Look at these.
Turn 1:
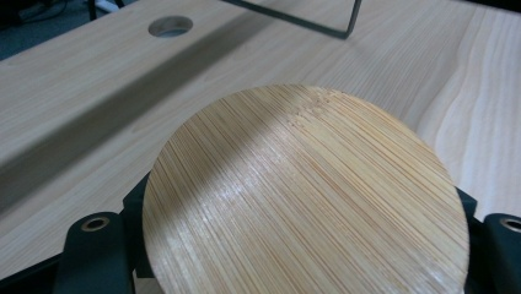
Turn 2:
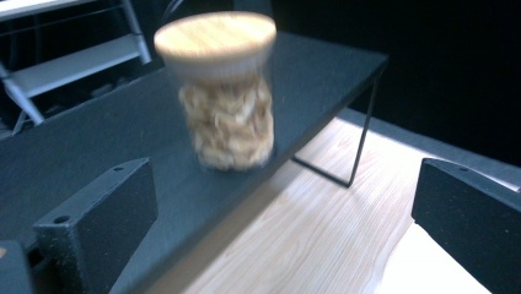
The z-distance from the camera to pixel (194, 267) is 34.8 cm.
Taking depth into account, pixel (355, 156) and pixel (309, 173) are 9.9 cm apart.
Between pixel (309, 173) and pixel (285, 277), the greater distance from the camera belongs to pixel (309, 173).
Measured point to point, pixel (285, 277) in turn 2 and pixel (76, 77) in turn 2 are 221.1 cm apart.
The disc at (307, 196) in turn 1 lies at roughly 6.8 cm from the camera.
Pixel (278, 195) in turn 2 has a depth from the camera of 43.2 cm.
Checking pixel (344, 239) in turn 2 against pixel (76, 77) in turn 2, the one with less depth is pixel (344, 239) in turn 2.
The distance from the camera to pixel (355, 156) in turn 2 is 49.1 cm.
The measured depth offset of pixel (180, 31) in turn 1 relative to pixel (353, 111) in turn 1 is 24.2 cm.
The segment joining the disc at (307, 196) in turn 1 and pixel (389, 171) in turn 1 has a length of 2.3 cm.
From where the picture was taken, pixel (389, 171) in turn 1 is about 7.1 cm away.
